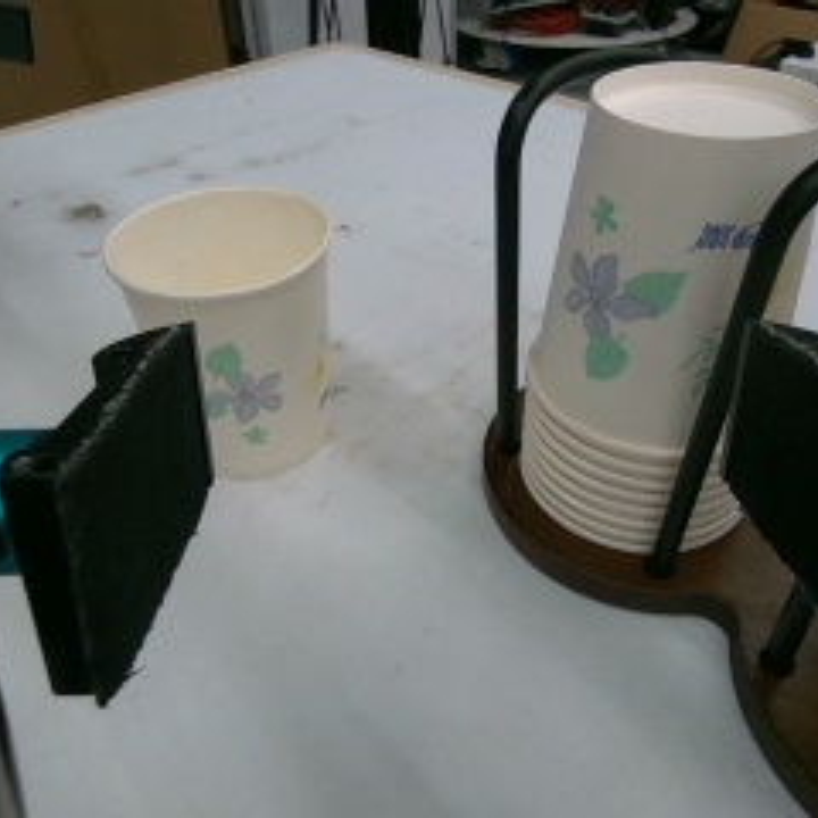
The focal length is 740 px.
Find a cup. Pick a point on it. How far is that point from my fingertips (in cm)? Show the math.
Where the fingertips would meet: pixel (466, 451), depth ≈ 11.2 cm
Cup: pixel (216, 260), depth ≈ 26.2 cm
Ahead = object depth - fingertip depth = 26.2 - 11.2 = 15.0 cm
Right of the fingertips ≈ -7.7 cm
Down from the fingertips ≈ -5.9 cm
Total distance = √(ahead² + right² + down²) = √(15.0² + (-7.7)² + (-5.9)²) = 17.9 cm
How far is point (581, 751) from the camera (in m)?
0.183
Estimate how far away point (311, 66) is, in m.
0.667
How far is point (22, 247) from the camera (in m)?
0.407
